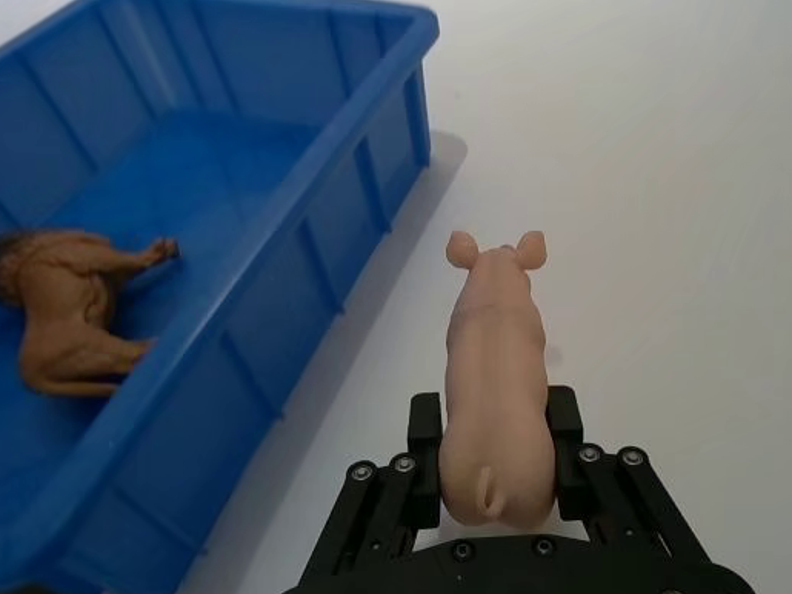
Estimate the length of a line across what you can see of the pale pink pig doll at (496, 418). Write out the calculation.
True size ≈ 7.5 cm
Endpoints: (496, 246), (496, 522)
Size in the image = 522 - 246 = 276 px
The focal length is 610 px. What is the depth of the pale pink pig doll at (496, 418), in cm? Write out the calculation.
Depth = focal length × true size / size in the image = 610 × 7.5 / 276 = 16.6 cm
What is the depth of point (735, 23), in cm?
37.9
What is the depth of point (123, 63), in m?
0.307
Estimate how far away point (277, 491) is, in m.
0.194
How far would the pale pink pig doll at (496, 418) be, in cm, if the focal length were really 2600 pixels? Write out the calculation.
Depth = focal length × true size / size in the image = 2600 × 7.5 / 276 = 70.7 cm
